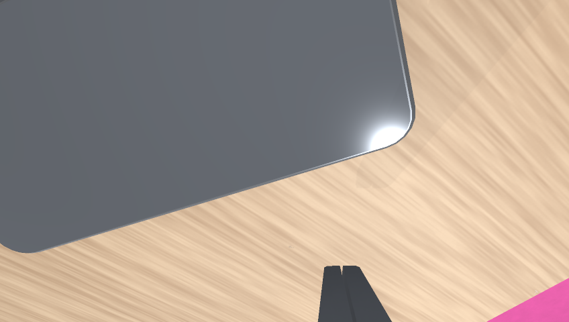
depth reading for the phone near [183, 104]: 10 cm
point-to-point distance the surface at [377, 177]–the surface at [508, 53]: 5 cm
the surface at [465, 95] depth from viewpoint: 10 cm
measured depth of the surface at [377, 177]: 12 cm
